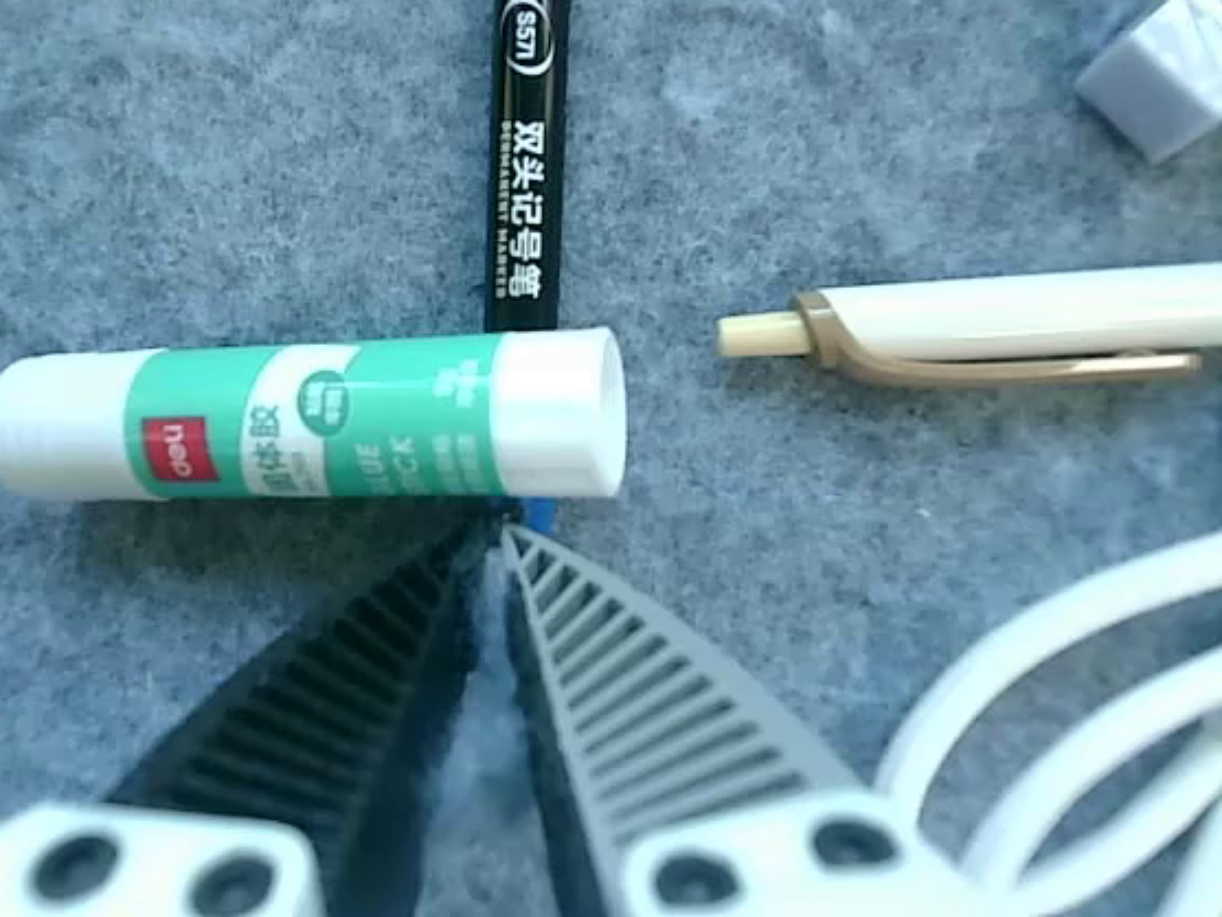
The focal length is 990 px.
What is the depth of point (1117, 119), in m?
0.136
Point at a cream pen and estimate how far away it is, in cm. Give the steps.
Position in the image: (1003, 330)
Edges: (968, 280), (974, 382)
Size in the image = sqrt((974 - 968)^2 + (382 - 280)^2) = 102 px
Physical size: about 1.3 cm
Distance from the camera = focal length * physical size / size in the image = 990 * 1.3 / 102 = 12.6 cm
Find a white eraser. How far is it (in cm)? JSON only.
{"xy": [1157, 73], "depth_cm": 12.8}
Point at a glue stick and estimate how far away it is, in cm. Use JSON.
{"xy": [303, 426], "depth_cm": 11.8}
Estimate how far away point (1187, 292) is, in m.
0.124
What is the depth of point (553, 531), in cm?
13.5
